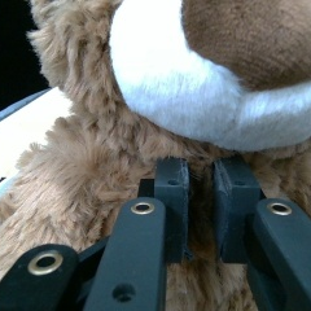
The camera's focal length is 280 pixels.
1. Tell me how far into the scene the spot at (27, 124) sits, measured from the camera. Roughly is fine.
Roughly 49 centimetres.
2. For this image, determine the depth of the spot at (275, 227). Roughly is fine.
Close to 7 centimetres.
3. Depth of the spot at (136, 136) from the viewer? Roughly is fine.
Maybe 10 centimetres.
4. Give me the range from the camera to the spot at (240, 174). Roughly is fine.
About 9 centimetres from the camera.
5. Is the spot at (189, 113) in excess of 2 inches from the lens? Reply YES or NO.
YES
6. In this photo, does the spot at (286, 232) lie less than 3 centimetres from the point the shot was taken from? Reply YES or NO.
NO
